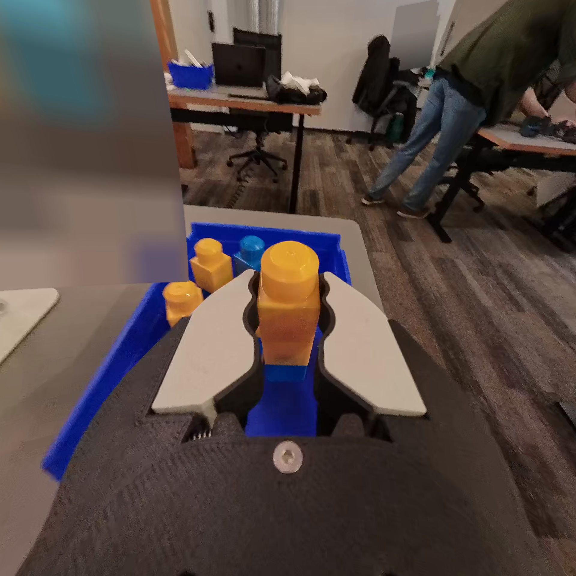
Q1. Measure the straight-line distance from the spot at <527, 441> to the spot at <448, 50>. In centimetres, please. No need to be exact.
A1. 482

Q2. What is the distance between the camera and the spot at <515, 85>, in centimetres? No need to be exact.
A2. 133

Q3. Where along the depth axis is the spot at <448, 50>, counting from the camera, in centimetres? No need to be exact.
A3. 341

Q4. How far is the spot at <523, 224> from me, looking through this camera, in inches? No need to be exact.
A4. 91

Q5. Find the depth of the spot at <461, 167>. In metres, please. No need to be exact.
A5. 1.87

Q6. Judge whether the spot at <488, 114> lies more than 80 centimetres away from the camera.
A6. Yes.

